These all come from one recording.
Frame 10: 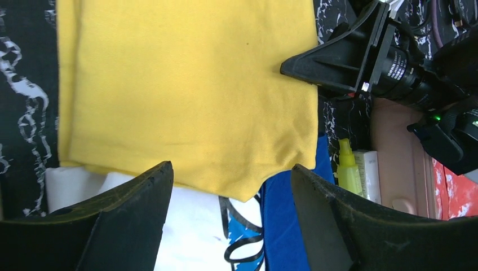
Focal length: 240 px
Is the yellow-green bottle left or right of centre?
Right
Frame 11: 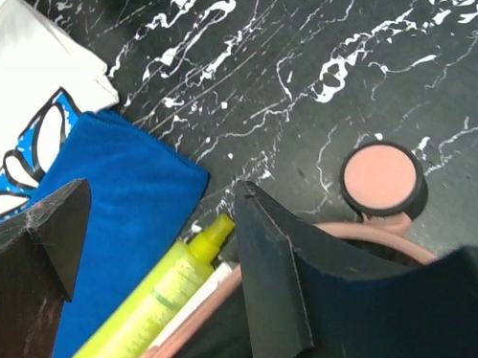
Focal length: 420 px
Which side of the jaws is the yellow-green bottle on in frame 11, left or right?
Left
